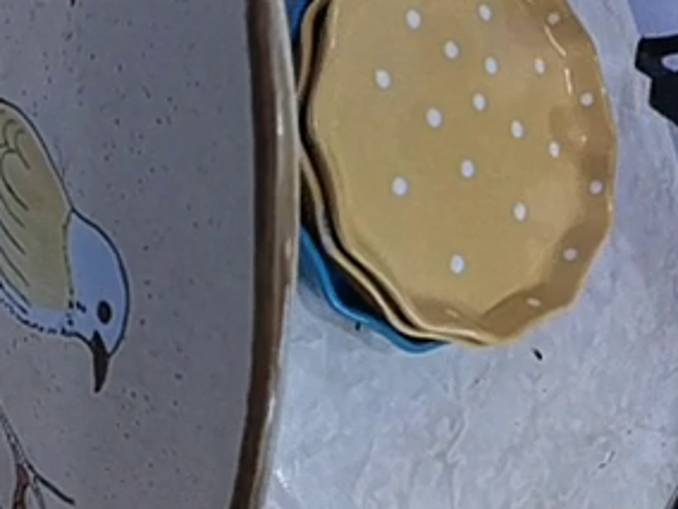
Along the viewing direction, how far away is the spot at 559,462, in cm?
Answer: Approximately 50.4 cm.
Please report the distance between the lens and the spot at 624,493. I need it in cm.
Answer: The camera is 56.1 cm from the spot at 624,493.
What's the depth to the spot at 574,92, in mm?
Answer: 432 mm from the camera.
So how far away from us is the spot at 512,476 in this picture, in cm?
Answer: 46.8 cm.
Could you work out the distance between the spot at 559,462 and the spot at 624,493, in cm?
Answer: About 9.5 cm apart.
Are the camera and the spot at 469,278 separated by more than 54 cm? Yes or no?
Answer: no
